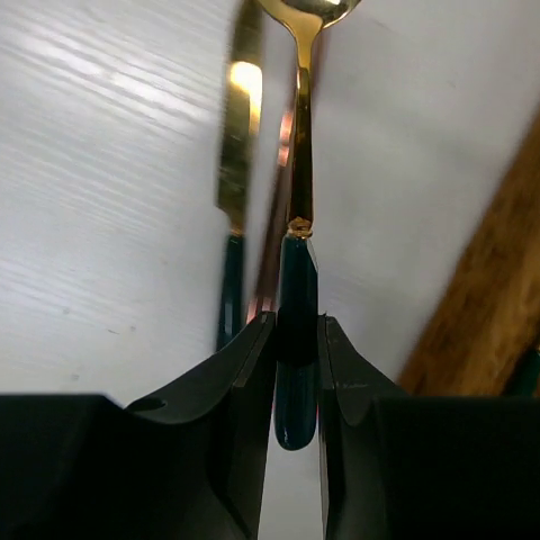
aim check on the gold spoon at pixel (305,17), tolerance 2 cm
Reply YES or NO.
NO
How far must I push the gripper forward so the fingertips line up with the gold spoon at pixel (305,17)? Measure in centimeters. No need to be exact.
12
